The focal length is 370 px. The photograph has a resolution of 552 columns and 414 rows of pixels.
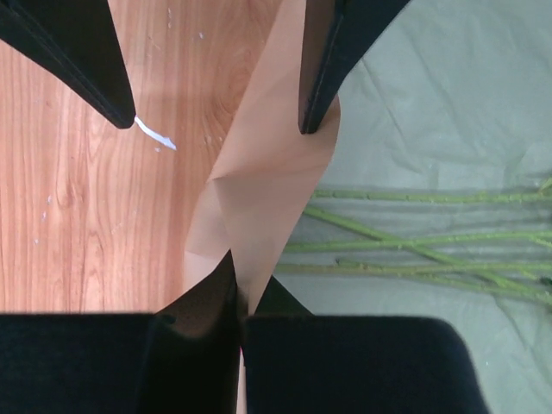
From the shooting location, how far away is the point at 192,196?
0.244 m

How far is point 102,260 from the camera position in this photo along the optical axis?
0.233 meters

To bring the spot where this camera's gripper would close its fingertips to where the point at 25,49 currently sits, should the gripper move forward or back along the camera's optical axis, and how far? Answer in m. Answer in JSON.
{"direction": "back", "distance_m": 0.048}

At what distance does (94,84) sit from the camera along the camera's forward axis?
121mm

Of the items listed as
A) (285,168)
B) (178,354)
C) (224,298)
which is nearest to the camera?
(178,354)

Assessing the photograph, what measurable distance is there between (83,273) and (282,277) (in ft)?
0.423

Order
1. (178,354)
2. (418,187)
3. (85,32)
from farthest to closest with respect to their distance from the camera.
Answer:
(418,187) → (85,32) → (178,354)

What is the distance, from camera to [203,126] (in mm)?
246

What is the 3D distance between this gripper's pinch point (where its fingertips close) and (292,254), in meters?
0.109

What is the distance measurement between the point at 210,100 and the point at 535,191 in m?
0.252

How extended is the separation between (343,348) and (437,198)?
266 mm

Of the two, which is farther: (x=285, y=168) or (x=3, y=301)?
(x=3, y=301)

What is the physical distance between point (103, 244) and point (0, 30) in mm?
162

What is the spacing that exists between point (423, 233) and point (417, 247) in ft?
0.039

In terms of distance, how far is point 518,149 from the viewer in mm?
286

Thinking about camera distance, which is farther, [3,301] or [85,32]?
[3,301]

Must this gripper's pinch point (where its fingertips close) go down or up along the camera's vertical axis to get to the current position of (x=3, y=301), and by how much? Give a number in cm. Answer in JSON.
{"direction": "down", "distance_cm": 4.0}

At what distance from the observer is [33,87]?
0.745 feet

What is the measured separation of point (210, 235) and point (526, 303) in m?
0.242

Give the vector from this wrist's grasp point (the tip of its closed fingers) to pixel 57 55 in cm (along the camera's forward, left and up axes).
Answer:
(-4.5, 5.2, 6.3)

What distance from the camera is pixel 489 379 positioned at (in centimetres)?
27.9

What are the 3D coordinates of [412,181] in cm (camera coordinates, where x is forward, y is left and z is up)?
(27.0, -9.8, 1.8)

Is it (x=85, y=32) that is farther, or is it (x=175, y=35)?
(x=175, y=35)

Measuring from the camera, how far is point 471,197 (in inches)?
10.94

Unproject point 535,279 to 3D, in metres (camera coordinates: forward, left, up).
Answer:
(0.284, -0.195, -0.054)

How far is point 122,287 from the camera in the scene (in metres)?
0.235

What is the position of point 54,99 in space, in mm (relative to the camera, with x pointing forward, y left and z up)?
(229, 141, 69)
